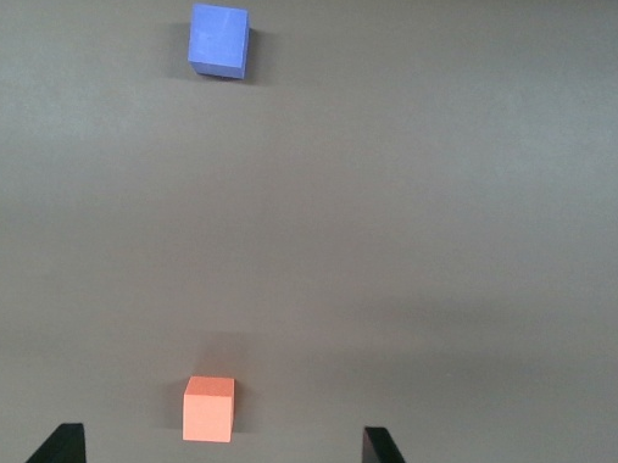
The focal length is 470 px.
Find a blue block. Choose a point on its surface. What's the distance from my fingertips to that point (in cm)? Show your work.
Where the fingertips would meet: pixel (227, 435), depth ≈ 16.4 cm
Blue block: pixel (220, 27), depth ≈ 50.5 cm
Forward = object depth - fingertip depth = 50.5 - 16.4 = 34.1 cm
Right of the fingertips ≈ -3.1 cm
Down from the fingertips ≈ -31.4 cm
Distance = sqrt(forward^2 + right^2 + down^2) = sqrt(34.1^2 + (-3.1)^2 + (-31.4)^2) = 46.5 cm
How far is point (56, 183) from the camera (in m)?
0.60
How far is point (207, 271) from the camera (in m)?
0.62
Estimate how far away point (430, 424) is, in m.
0.66
